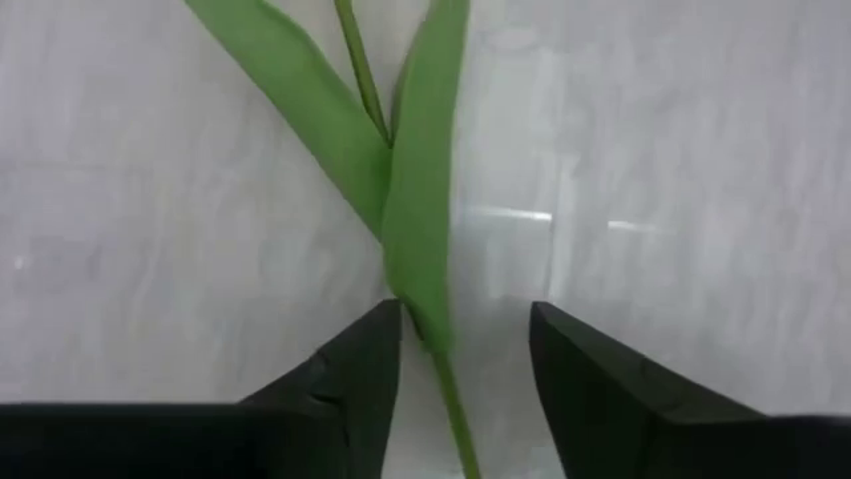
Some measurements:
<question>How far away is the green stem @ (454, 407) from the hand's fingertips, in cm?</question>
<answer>It measures 2.4 cm.</answer>
